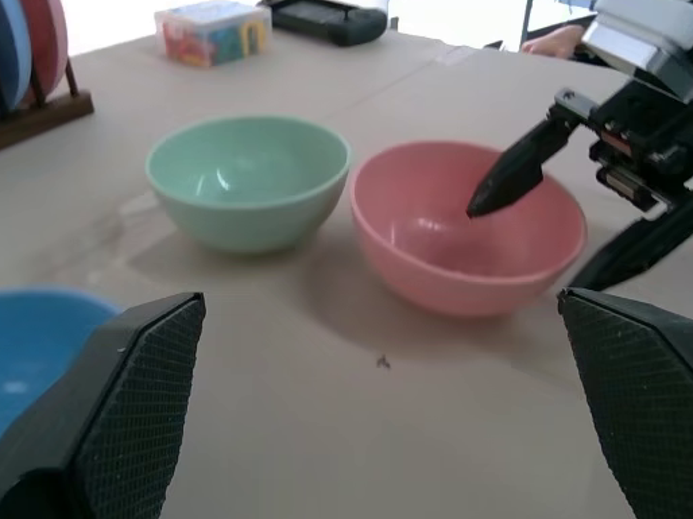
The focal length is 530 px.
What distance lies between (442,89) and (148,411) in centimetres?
59.0

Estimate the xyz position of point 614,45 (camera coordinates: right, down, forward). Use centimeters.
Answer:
(12.1, -9.7, 24.2)

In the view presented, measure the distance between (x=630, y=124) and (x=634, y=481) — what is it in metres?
0.22

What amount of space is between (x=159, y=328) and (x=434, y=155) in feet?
0.93

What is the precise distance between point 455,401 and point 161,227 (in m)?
0.24

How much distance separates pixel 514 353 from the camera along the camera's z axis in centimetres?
27.6

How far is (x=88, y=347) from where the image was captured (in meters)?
0.07

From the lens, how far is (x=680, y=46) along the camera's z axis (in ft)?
0.73

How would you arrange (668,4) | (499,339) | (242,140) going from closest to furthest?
(668,4), (499,339), (242,140)

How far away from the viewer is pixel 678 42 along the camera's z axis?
22.1 centimetres

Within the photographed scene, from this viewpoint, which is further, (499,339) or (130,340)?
(499,339)

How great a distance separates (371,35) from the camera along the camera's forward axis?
0.74 m

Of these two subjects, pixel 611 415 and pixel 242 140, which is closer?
pixel 611 415

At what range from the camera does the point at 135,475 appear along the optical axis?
7.0 cm

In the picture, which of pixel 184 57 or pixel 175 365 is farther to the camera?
pixel 184 57

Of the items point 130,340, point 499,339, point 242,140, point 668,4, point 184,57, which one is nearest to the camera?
point 130,340

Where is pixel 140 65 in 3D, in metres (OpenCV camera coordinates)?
(-0.261, -0.246, 0.671)

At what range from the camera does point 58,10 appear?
0.46 meters

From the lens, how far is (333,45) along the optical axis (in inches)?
29.04

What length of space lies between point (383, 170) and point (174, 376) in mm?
263

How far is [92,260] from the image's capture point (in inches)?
13.64

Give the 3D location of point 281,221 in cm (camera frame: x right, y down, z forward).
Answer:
(-3.8, -2.2, 31.1)

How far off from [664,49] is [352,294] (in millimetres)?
193
